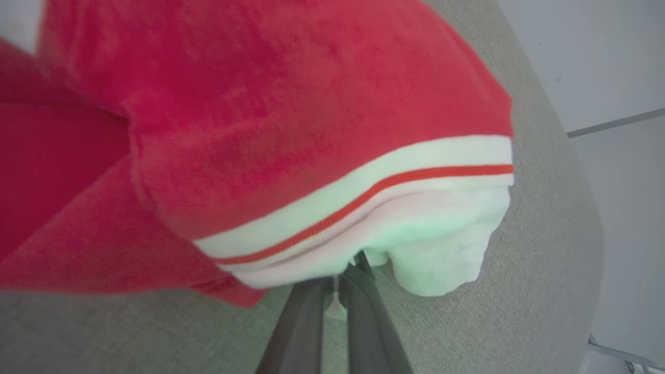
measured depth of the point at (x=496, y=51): 201 mm
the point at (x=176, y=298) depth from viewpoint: 96 mm
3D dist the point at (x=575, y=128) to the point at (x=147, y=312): 617 mm
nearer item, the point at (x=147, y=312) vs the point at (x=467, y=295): the point at (x=147, y=312)
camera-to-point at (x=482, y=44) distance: 191 mm
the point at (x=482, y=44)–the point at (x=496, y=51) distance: 21 mm
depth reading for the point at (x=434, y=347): 145 mm
